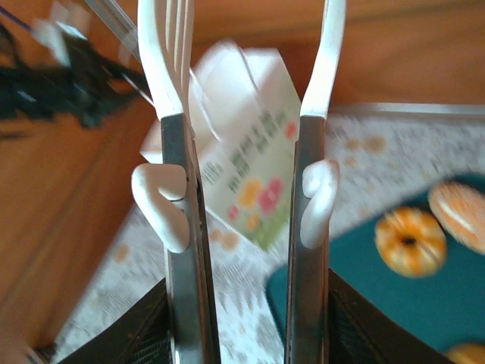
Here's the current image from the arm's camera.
Q1. From the camera's view, is it false that the ridged orange roll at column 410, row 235 is to the left of the gripper?
[A] yes
[B] no
A1. [A] yes

Q2. If I draw an arrow from the ridged orange roll to the gripper, does it point left or right?
[A] left
[B] right
A2. [A] left

